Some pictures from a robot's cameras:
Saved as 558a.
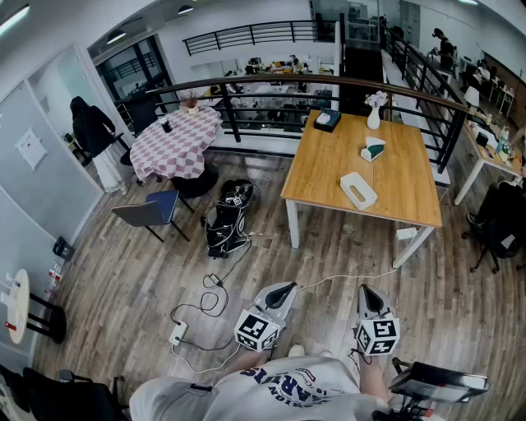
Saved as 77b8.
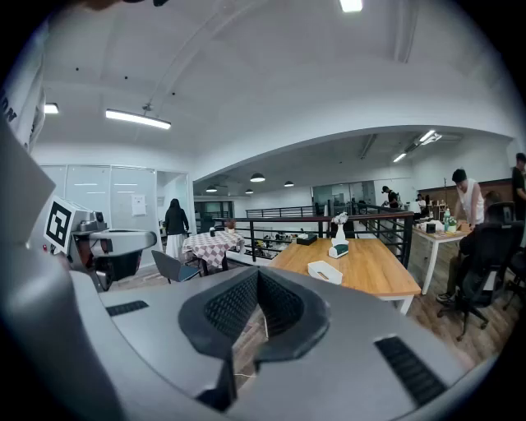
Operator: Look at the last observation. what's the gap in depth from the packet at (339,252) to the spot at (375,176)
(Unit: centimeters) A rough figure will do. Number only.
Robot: 376
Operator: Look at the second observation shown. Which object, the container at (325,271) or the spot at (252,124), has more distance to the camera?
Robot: spot at (252,124)
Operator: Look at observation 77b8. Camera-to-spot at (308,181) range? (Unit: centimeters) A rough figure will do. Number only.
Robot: 632
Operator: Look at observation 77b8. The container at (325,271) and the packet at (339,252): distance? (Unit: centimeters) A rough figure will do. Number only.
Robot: 26
